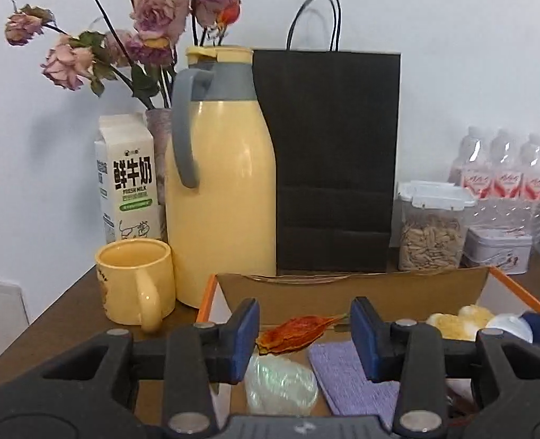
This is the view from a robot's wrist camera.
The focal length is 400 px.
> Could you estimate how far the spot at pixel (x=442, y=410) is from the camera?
Approx. 0.061 meters.
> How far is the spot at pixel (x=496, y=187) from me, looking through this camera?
Approx. 0.598 meters.
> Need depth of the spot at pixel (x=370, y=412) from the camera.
Approx. 0.287 meters.
